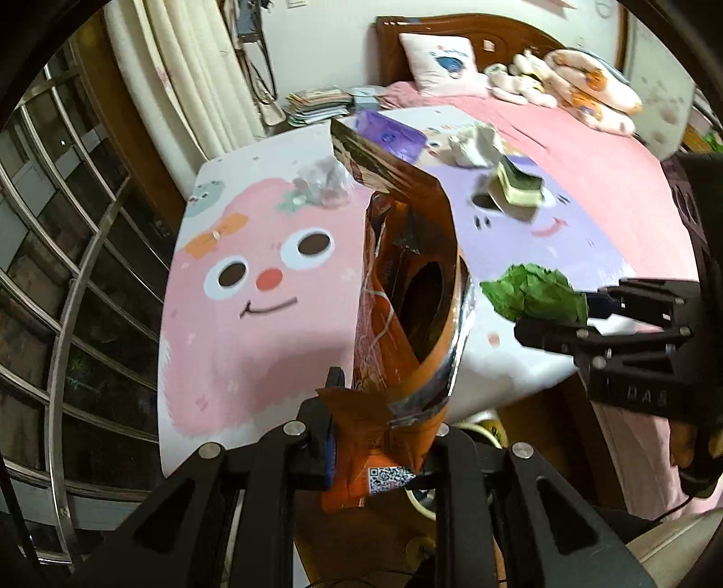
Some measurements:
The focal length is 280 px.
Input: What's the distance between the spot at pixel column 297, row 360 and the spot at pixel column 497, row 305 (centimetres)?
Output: 18.2
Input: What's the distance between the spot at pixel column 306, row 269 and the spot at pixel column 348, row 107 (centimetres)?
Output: 103.8
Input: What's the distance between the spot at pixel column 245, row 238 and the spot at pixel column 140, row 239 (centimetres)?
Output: 41.9
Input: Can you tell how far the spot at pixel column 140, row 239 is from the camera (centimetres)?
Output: 51.2
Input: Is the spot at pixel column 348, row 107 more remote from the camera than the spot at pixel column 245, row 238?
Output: yes
